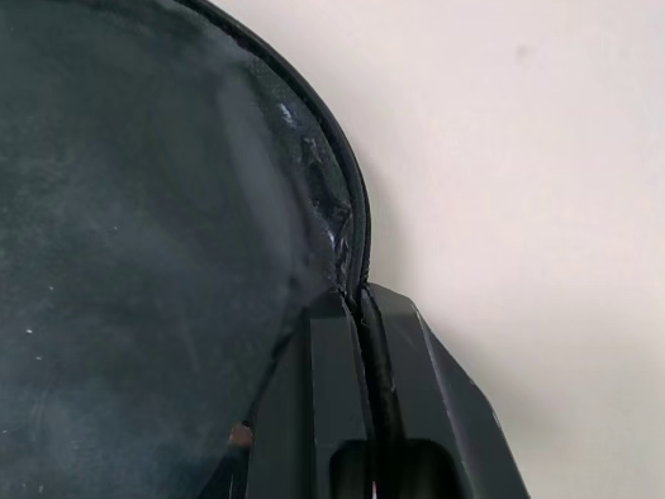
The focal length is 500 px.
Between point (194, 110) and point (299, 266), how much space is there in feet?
0.155

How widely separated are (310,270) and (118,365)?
45 millimetres

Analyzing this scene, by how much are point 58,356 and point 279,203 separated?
5.7 centimetres

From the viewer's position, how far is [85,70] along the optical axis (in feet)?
0.405

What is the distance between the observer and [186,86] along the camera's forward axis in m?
0.121

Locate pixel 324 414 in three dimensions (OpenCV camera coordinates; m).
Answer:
(-0.001, 0.021, 0.062)

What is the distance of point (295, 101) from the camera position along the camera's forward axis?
0.115m

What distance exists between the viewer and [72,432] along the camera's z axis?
0.097 meters

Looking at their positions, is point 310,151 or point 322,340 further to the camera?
point 310,151

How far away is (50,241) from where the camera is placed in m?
0.110

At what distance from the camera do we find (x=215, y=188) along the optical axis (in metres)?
0.113

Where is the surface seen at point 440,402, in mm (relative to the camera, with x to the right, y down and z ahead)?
(14, 20, 65)

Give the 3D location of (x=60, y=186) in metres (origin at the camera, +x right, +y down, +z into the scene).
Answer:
(-0.065, -0.015, 0.114)

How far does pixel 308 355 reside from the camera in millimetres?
71

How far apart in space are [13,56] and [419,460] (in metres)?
0.135

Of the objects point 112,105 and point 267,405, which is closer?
point 267,405

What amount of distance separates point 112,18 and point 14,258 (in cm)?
6.6

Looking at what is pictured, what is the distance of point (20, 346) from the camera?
10.2cm

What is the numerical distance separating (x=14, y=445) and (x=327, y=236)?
0.252 ft

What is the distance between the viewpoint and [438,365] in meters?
0.070

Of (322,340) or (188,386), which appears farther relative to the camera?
(188,386)
